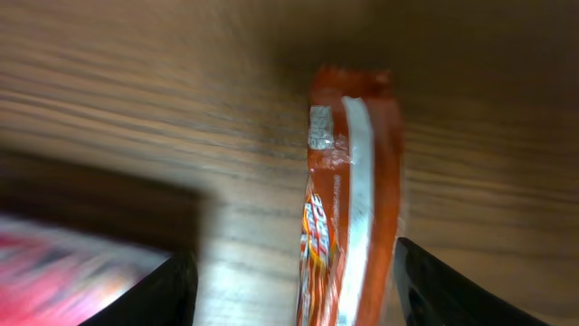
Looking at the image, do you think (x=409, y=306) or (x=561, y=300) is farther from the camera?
(x=561, y=300)

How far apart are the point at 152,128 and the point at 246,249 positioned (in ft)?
0.25

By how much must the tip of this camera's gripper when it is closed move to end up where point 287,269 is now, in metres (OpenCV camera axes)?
(0.000, 0.023, 0.063)

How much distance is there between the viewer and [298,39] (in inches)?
5.42

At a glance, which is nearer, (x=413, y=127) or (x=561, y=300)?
(x=413, y=127)

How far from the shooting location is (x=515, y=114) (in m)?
0.15

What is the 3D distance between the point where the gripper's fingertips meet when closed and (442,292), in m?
0.05

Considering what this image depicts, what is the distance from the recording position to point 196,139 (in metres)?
0.14

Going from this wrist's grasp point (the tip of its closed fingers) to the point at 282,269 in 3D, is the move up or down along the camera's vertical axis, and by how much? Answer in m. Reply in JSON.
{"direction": "down", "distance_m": 0.023}

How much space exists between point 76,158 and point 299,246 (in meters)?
0.12

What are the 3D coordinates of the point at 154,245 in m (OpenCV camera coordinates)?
(-0.069, 0.043, 0.151)

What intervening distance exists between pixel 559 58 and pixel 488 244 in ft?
0.34

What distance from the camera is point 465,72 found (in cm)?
14.6

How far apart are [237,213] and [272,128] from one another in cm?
4.7

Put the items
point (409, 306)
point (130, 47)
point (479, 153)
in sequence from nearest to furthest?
1. point (409, 306)
2. point (130, 47)
3. point (479, 153)

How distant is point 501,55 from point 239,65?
130mm

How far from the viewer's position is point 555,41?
0.15 metres

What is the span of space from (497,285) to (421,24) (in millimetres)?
152

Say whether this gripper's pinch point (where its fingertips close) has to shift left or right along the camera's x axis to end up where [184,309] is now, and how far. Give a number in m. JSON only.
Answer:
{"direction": "left", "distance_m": 0.030}

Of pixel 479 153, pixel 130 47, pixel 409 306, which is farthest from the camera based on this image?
pixel 479 153

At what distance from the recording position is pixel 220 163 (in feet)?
0.48

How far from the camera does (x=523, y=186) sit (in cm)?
15.8

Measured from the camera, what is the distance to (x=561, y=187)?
160 millimetres

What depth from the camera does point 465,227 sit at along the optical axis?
0.16m

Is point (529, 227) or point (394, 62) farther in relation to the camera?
point (529, 227)

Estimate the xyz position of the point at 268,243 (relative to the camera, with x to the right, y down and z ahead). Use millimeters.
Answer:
(-10, 43, 155)

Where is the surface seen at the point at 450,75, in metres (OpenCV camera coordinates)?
(0.082, -0.043, 0.145)
